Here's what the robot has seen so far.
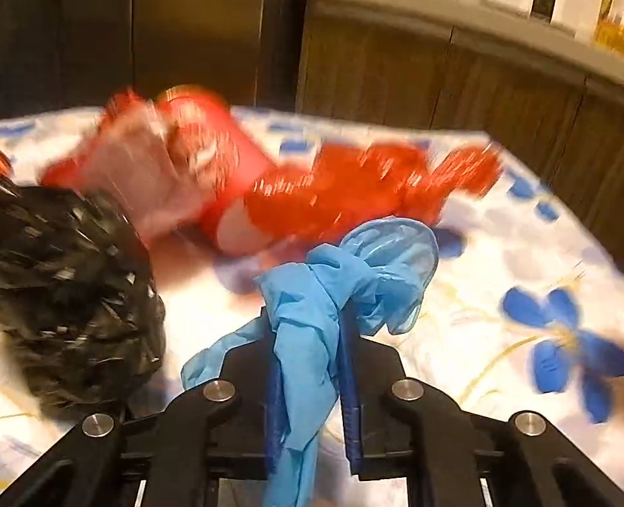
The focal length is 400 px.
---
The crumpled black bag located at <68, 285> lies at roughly 99 mm from the camera.
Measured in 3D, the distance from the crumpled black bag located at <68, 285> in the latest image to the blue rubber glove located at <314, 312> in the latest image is 71 mm.
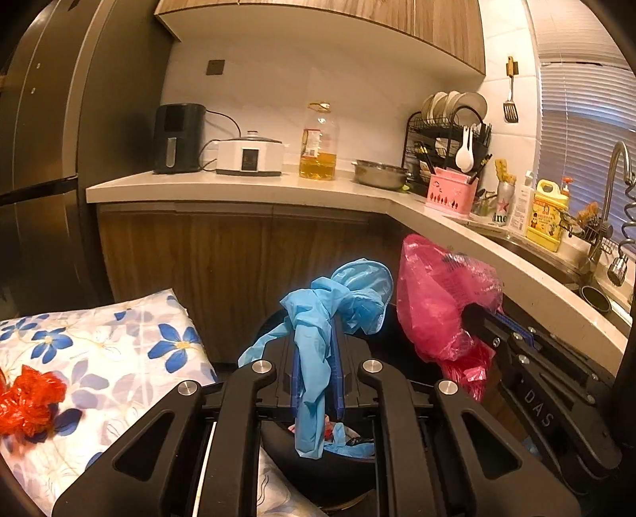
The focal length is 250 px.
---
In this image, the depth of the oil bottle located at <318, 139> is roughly 922 mm.
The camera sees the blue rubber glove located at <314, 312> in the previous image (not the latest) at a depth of 106 mm.
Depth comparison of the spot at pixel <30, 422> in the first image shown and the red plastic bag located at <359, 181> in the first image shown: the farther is the red plastic bag located at <359, 181> in the first image shown.
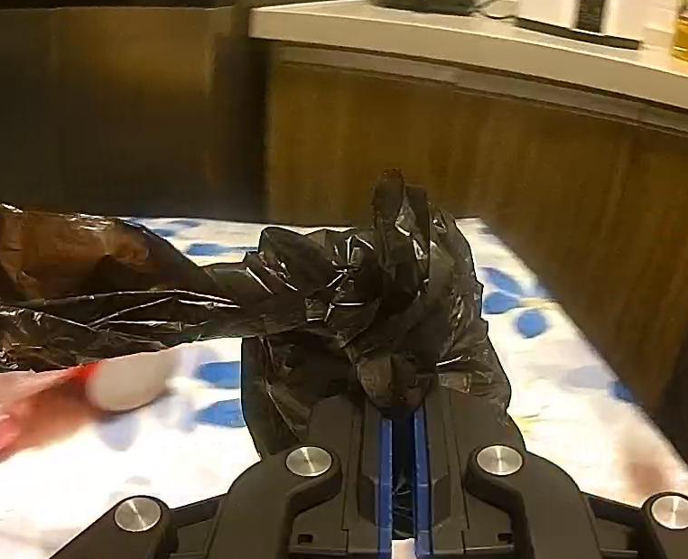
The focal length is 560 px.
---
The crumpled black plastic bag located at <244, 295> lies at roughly 114 mm from the camera.
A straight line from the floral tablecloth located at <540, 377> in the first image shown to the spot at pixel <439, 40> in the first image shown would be 722 mm long.
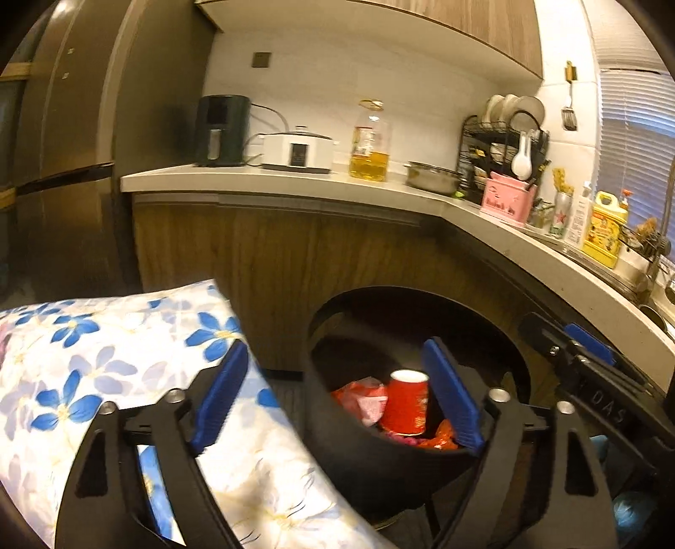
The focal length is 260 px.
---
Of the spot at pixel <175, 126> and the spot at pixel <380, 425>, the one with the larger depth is the spot at pixel <175, 126>.
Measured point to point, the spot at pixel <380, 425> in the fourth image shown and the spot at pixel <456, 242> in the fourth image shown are 516 mm apart.
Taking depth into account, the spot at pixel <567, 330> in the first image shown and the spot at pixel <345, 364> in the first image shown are 186 mm apart.
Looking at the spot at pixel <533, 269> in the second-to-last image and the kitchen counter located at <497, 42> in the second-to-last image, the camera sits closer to the kitchen counter located at <497, 42> in the second-to-last image.
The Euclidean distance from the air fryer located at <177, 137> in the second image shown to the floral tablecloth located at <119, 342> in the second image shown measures 843 mm.
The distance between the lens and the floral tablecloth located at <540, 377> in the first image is 174 mm.
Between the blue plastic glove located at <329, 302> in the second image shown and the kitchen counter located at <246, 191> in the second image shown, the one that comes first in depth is the blue plastic glove.
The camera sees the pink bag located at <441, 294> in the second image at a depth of 145 mm.
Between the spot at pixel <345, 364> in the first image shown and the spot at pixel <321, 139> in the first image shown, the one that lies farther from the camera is the spot at pixel <321, 139> in the first image shown.
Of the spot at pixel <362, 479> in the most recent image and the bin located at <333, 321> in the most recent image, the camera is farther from the bin located at <333, 321> in the most recent image.
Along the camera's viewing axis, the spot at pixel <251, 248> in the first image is 216 mm out.
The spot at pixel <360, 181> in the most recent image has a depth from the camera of 814 mm.
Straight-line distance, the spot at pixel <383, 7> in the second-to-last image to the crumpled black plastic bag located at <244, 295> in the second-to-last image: 1041 mm.
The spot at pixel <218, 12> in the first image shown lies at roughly 690 mm from the camera.
